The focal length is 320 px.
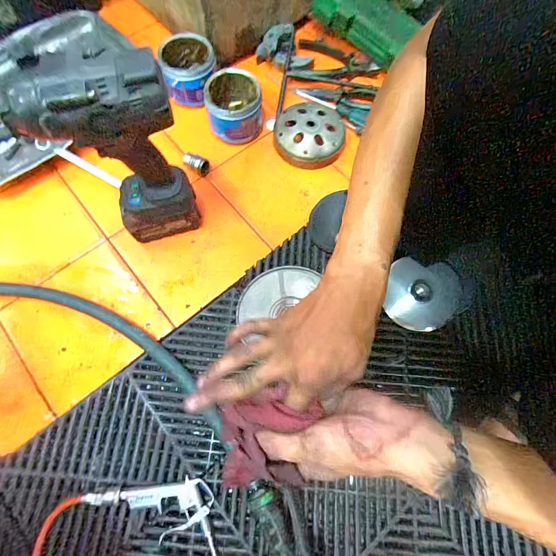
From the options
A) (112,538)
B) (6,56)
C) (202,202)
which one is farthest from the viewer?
(6,56)

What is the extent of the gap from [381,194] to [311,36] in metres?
0.605

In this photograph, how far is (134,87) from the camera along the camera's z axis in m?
0.309

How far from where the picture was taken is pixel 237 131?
59.5 cm

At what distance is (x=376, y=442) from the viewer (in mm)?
242

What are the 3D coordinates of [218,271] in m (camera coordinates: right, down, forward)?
(-0.098, -0.010, 0.534)

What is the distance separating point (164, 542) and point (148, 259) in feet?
1.290

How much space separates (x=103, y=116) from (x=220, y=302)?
289 millimetres

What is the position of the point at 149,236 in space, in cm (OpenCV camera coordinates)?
(-20.8, -6.7, 52.6)

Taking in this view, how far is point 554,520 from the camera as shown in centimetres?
23.1

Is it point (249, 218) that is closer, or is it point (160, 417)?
point (160, 417)

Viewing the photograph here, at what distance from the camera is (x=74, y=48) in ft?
2.278

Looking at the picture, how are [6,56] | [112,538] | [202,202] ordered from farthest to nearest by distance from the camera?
1. [6,56]
2. [202,202]
3. [112,538]

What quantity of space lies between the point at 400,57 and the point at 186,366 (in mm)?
463

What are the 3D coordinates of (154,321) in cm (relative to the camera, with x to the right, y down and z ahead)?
(-19.2, 6.8, 50.5)

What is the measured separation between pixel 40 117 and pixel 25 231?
349mm

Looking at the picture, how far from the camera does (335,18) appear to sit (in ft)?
2.155

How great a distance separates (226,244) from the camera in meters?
0.548

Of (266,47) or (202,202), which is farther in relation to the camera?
(266,47)

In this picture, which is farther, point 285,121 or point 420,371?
point 285,121

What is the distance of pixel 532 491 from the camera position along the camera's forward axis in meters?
0.238

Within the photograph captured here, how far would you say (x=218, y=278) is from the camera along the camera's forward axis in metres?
0.531

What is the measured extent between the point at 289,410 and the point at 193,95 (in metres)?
0.602
